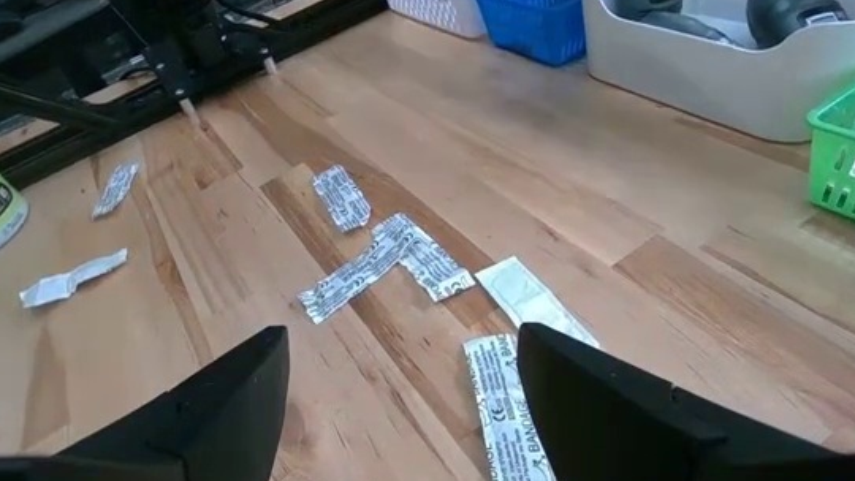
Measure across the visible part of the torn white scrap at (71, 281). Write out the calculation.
True size ≈ 7.9 cm
Opposite edges: (22, 300), (122, 263)
Size in pixels = √((122 − 22)² + (300 − 263)²) = 107 px
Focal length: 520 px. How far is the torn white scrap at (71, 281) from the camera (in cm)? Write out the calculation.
Depth = focal length × true size / size in pixels = 520 × 7.9 / 107 = 38.4 cm
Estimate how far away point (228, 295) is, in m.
0.357
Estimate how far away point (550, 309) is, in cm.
28.1
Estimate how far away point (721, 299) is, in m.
0.261
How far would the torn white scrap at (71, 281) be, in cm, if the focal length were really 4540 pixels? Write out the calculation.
Depth = focal length × true size / size in pixels = 4540 × 7.9 / 107 = 335.2 cm
